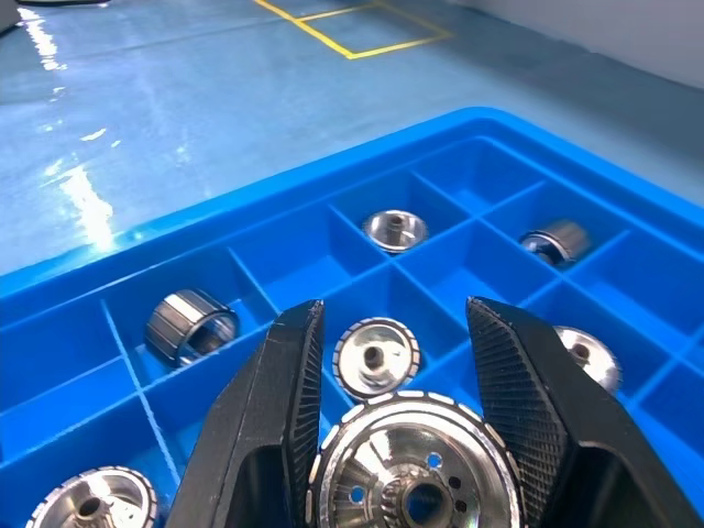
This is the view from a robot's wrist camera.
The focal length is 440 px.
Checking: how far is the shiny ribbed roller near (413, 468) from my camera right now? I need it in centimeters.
Approximately 7.2 centimeters.
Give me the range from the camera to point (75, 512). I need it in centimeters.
I'd say 14.1 centimeters.
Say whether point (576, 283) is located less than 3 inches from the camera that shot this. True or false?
False
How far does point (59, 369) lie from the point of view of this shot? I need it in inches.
Close to 7.1 inches.
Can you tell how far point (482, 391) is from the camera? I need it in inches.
Around 3.6 inches.
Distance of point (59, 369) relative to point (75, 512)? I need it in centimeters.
Estimated: 6.3 centimeters.
